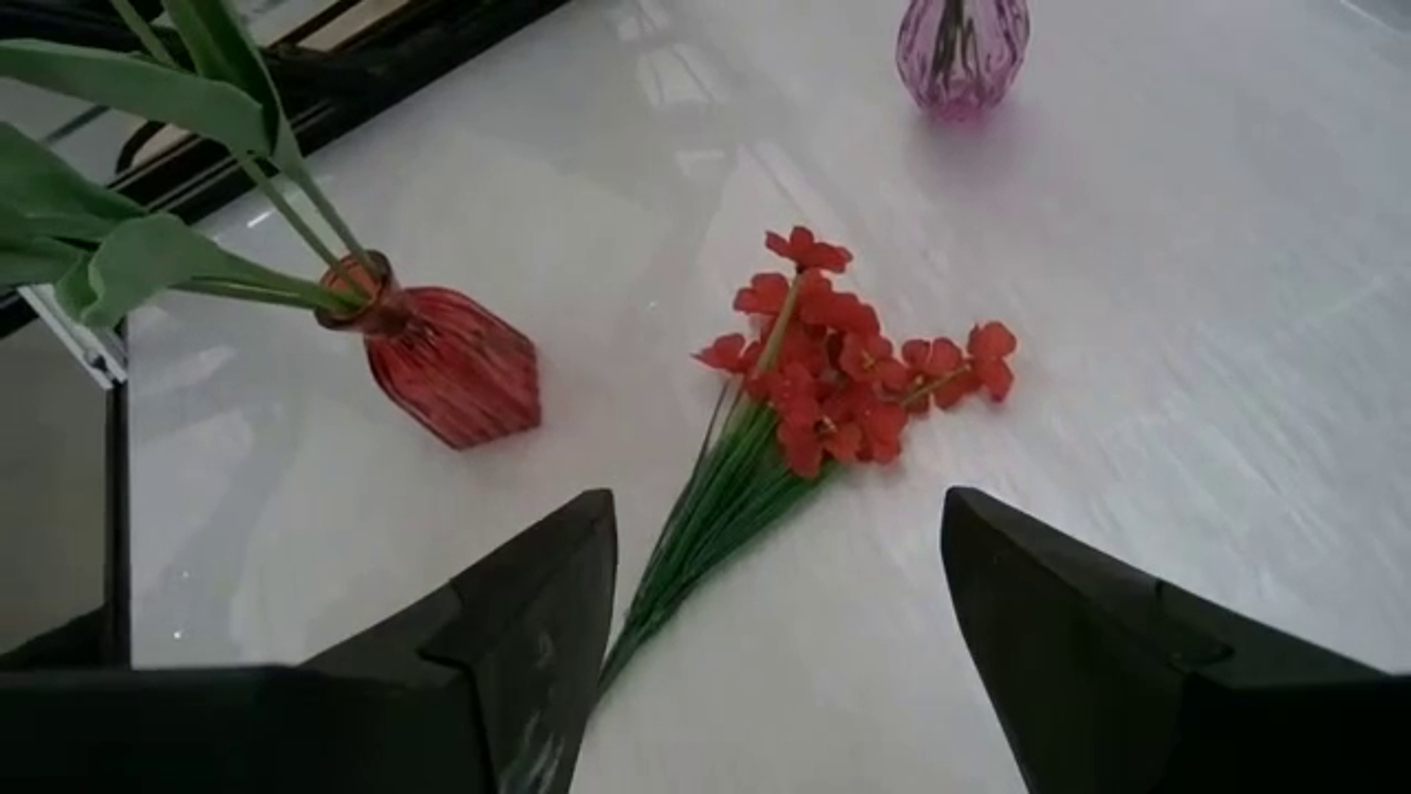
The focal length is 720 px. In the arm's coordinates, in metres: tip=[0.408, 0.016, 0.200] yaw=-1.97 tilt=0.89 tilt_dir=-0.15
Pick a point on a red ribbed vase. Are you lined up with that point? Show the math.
Red ribbed vase: at (450, 362)
Going straight down, the gripper lands at: (896, 681)
Error right in the image ≈ -0.181 m
Error up in the image ≈ 0.135 m
Image right, in the arm's axes = (cos(yaw), sin(yaw)) = (cos(-1.97), sin(-1.97)) = (-0.389, -0.921)
Image up, in the arm's axes = (-sin(yaw), cos(yaw)) = (0.921, -0.389)
Move = error right × image right + error up × image up = -0.181 × (-0.389, -0.921) + 0.135 × (0.921, -0.389) = (0.195, 0.114) m
New position = tip + move = (0.408, 0.016) + (0.195, 0.114) = (0.603, 0.130) m
Length of the move = √(0.195² + 0.114²) = 0.226 m
Lined up (within 0.02 m)? 0.226 ≥ 0.02, so no
